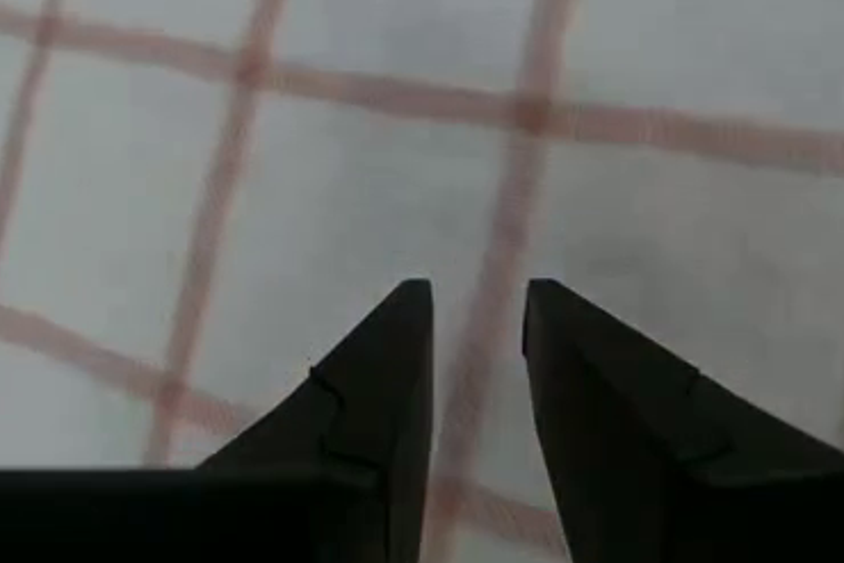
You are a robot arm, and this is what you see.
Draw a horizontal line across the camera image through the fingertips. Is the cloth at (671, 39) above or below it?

Above.

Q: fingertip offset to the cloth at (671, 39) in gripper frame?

31 mm to the right, 36 mm up and 25 mm forward.

